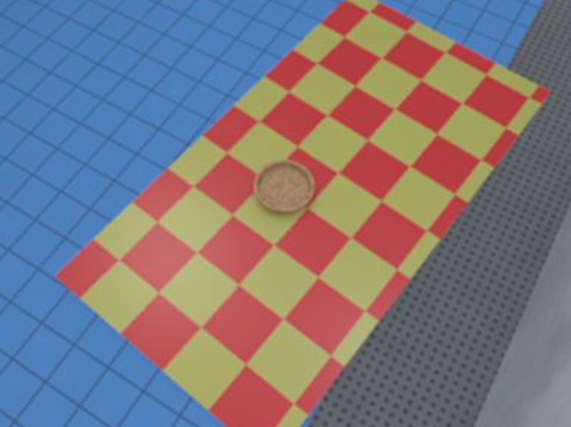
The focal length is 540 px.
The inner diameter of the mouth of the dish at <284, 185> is 0.061 meters.
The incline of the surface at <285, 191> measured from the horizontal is 0 deg.
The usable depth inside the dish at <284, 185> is 0.008 meters.
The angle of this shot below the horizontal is 61 deg.
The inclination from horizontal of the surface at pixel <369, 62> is 0 deg.
